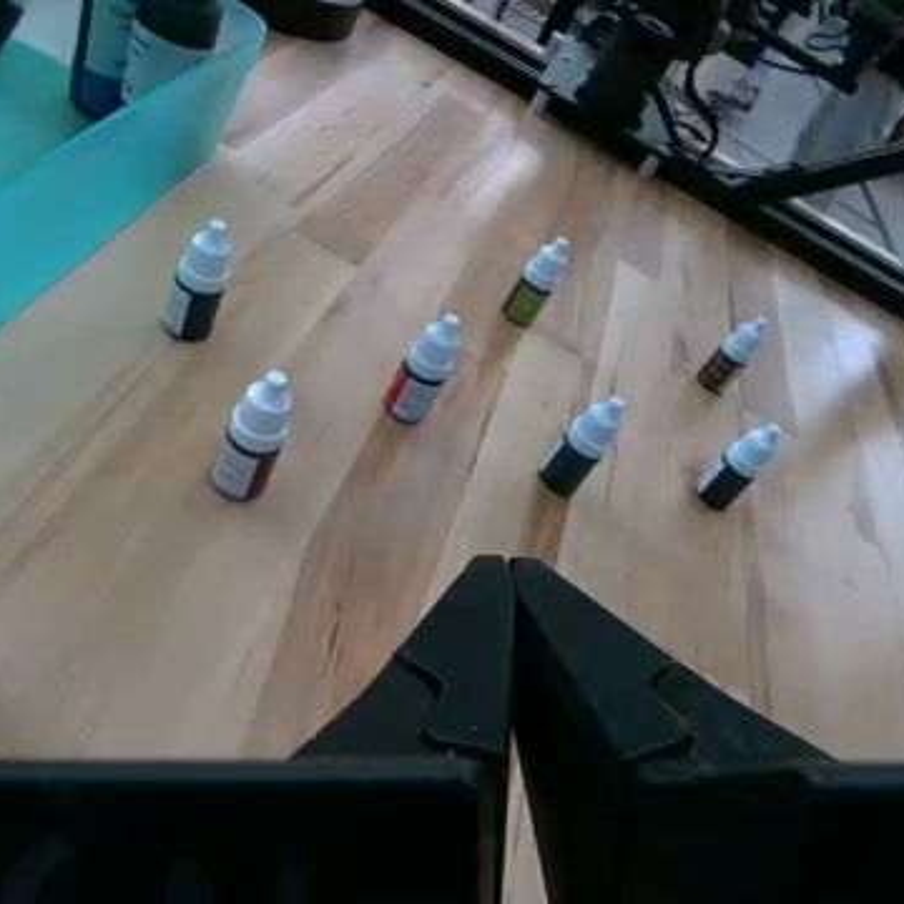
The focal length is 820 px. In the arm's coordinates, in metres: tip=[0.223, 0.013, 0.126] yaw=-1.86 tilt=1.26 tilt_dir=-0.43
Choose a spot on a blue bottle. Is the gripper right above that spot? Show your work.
Blue bottle: pixel (111, 53)
Going straight down, the gripper lands: below the picture
Offset right in the picture ≈ -0.144 m
Offset up in the picture ≈ 0.319 m
Picture right, in the arm's axes = (cos(yaw), sin(yaw)) = (cos(-1.86), sin(-1.86)) = (-0.285, -0.958)
Picture up, in the arm's axes = (-sin(yaw), cos(yaw)) = (0.958, -0.285)
Move = offset right * picture right + offset up * picture up = -0.144 * (-0.285, -0.958) + 0.319 * (0.958, -0.285) = (0.347, 0.047) m
Target = tip + move = (0.223, 0.013) + (0.347, 0.047) = (0.570, 0.060) m
Distance to move = sqrt(0.347^2 + 0.047^2) = 0.350 m
Lined up (within 0.02 m)? 0.350 >= 0.02, so no
